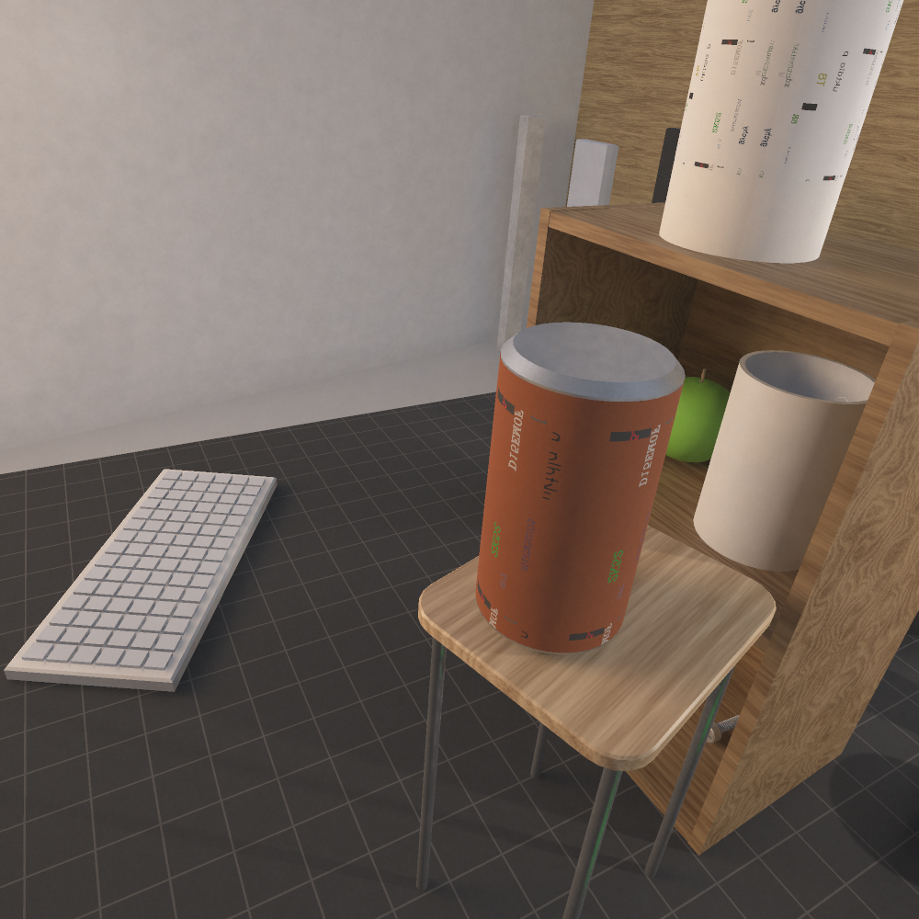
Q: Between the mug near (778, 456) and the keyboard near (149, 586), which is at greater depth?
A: the keyboard
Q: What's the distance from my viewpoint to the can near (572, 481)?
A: 23.5 cm
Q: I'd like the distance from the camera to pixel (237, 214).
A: 275.7 cm
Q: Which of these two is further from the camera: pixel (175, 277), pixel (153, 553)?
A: pixel (175, 277)
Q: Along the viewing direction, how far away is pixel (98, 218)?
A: 245.6 cm
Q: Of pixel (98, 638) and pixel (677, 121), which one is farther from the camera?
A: pixel (677, 121)
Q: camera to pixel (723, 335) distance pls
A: 53.6 cm
